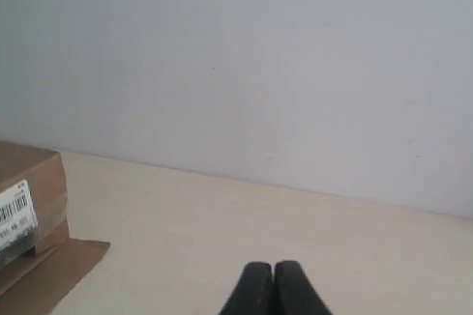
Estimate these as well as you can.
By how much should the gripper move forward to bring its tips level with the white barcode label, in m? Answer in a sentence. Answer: The gripper's remaining advance to be level with the white barcode label is 0.284 metres.
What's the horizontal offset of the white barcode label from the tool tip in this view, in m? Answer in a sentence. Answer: The lateral move that lines the hand up with the white barcode label is 0.230 metres left.
